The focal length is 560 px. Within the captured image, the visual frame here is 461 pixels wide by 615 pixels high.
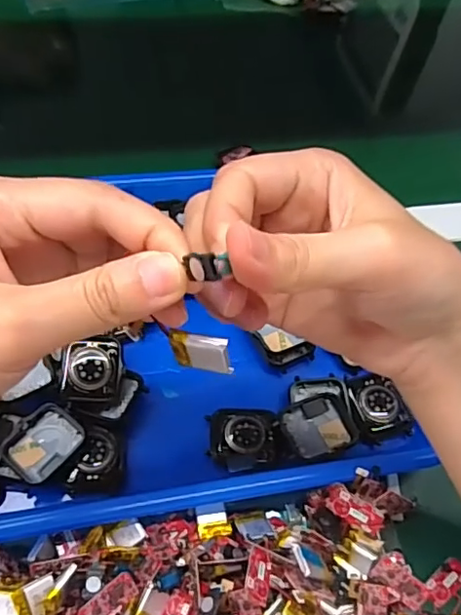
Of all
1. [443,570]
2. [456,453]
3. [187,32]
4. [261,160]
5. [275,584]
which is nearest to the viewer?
[261,160]

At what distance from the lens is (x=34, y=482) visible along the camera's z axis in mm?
291

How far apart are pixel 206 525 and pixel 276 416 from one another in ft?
0.252

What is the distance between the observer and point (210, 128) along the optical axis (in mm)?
2198

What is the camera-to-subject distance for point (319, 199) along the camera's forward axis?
205mm

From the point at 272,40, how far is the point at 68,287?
209.8 cm

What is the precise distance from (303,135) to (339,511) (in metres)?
2.031

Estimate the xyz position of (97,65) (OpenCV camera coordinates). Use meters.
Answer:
(-0.466, -0.834, 1.979)

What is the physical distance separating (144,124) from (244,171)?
6.841 feet

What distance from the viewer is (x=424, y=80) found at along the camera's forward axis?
5.797 ft

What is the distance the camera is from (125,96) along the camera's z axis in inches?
81.76

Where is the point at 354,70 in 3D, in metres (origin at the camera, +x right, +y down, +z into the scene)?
(0.398, -0.767, 1.905)

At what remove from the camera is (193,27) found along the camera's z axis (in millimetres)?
2012

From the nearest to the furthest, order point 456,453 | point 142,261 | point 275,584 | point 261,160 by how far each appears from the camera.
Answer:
point 142,261
point 261,160
point 456,453
point 275,584

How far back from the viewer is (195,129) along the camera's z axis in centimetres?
218.8

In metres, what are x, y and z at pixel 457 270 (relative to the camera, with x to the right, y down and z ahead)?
(0.078, -0.012, 0.198)

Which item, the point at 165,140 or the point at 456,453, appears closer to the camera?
the point at 456,453

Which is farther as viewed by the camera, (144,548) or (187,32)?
(187,32)

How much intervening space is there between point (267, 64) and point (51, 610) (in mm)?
2116

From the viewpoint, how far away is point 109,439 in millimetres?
316

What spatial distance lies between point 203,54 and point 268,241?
2.097 m

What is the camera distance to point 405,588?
284 mm
